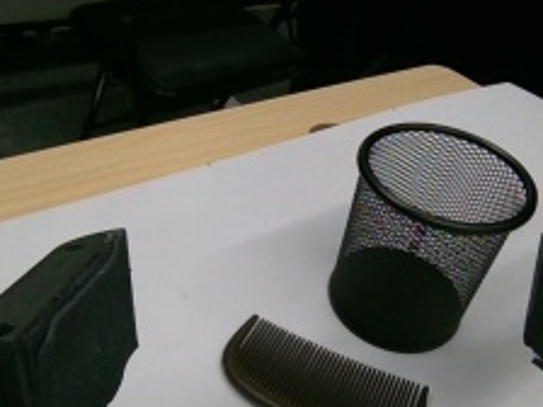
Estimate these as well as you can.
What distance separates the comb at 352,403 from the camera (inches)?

approximately 10.5in

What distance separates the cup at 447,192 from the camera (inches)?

approximately 12.1in

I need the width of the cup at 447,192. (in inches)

approximately 2.9in

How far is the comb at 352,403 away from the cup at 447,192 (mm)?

approximately 133mm

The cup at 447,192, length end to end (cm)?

approximately 12.6cm

